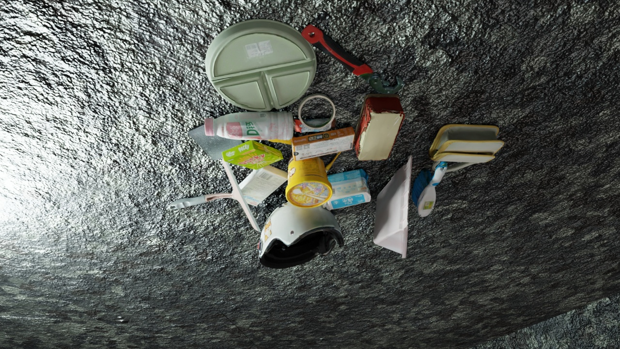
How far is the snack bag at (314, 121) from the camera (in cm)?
105.9
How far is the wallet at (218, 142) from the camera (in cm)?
107.8
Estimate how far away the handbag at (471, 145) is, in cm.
117.9
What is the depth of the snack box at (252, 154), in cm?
108.3
